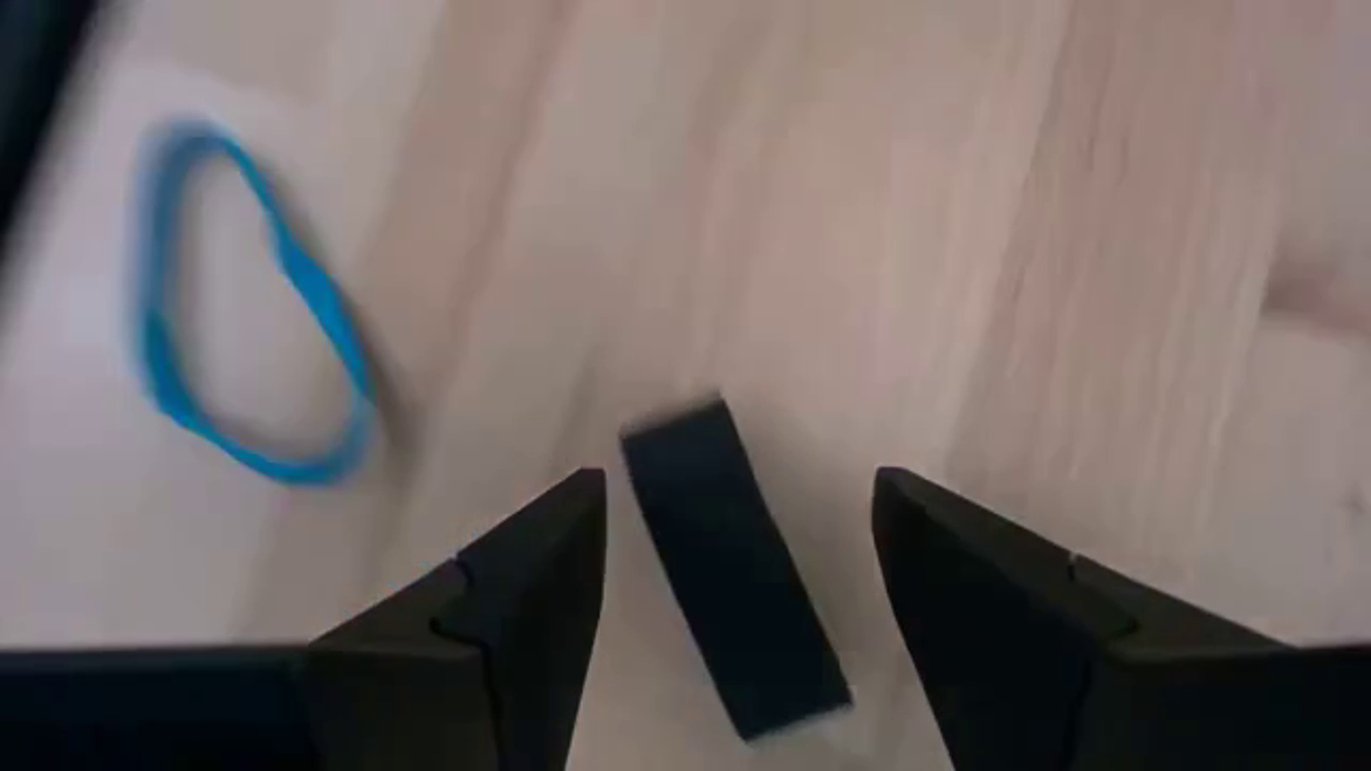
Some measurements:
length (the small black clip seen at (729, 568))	5 cm.
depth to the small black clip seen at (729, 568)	11 cm.
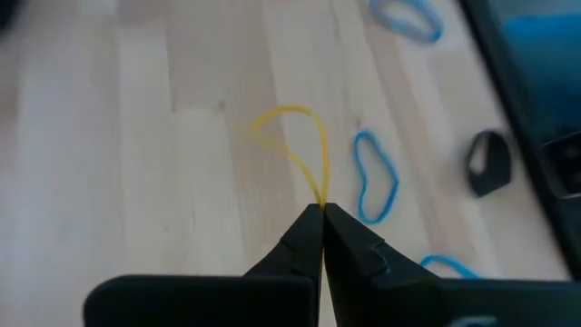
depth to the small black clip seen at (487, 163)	23 cm.
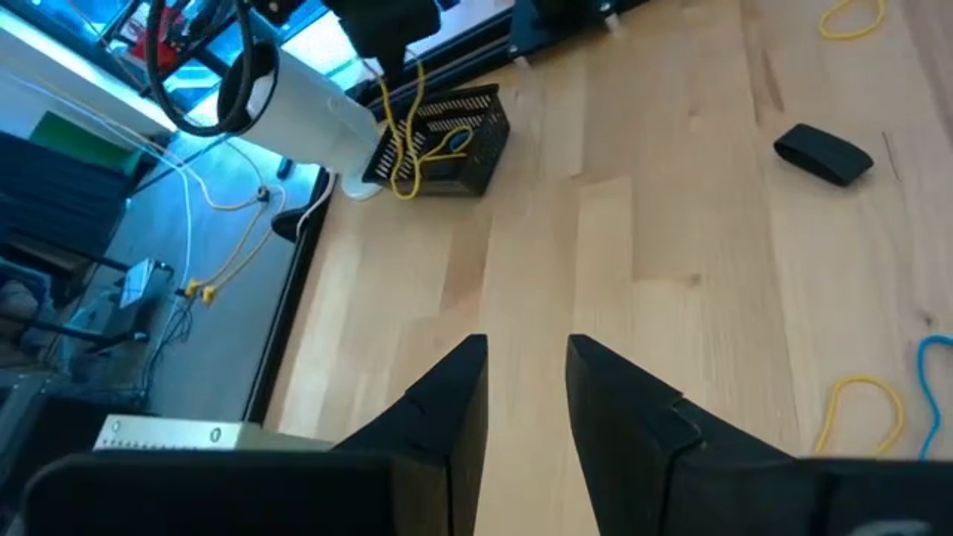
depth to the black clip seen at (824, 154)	30 cm.
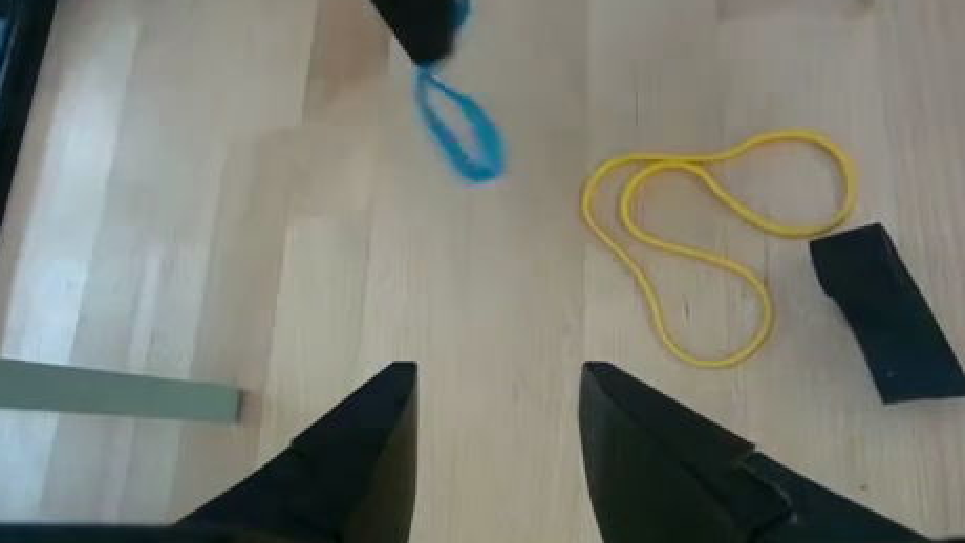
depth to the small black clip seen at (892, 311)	18 cm.
